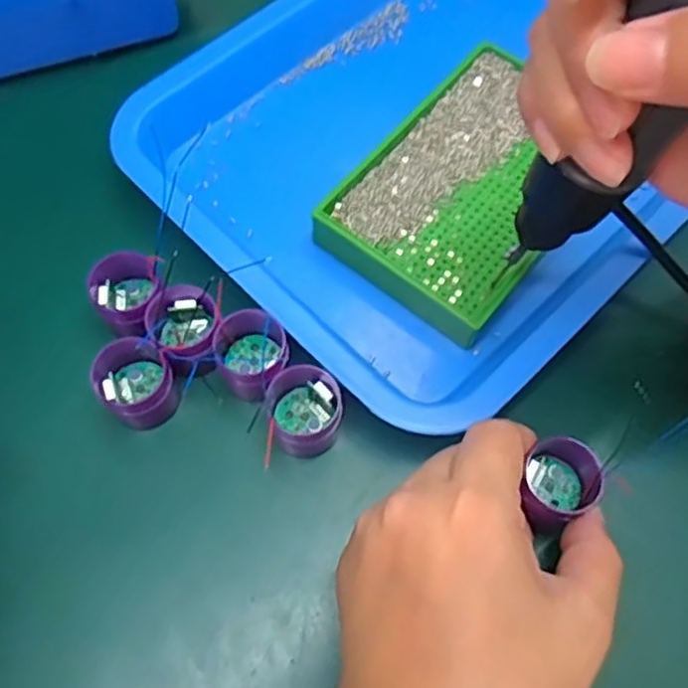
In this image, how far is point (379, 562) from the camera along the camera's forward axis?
22.2 centimetres

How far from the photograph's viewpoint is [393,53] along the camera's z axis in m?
0.39

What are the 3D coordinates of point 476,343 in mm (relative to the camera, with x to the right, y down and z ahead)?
(58, 0, 310)

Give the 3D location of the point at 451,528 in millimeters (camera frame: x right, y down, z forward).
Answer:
(32, 55, 209)

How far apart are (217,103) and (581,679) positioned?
297 mm

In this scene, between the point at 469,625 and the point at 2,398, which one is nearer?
the point at 469,625

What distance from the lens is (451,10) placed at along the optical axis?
1.318 ft

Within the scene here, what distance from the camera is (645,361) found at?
0.32 metres

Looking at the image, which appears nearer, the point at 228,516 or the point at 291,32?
the point at 228,516

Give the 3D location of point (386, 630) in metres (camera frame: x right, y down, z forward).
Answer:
(0.013, 0.086, 0.212)

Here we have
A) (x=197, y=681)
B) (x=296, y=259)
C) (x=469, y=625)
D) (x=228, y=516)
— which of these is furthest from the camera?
(x=296, y=259)

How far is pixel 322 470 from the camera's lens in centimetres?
29.0

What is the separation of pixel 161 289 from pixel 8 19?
0.16 m

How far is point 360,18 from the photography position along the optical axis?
1.284 ft

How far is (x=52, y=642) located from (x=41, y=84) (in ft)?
0.92

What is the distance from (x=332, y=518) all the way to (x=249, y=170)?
0.576 ft

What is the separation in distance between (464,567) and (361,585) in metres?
0.04

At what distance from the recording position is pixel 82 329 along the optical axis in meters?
0.32

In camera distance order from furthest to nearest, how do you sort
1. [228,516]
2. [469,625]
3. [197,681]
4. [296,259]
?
[296,259] → [228,516] → [197,681] → [469,625]

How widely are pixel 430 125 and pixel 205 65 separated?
116mm

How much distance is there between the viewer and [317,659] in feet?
0.85

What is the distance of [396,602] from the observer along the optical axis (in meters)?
0.21

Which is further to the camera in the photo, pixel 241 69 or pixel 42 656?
pixel 241 69
